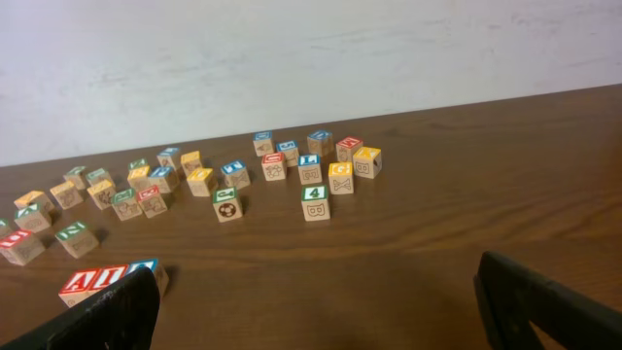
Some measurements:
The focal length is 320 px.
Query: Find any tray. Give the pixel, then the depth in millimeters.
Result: I can't find the tray in this picture.
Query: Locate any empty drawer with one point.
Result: I can't spot any empty drawer.
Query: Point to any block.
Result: x=81, y=283
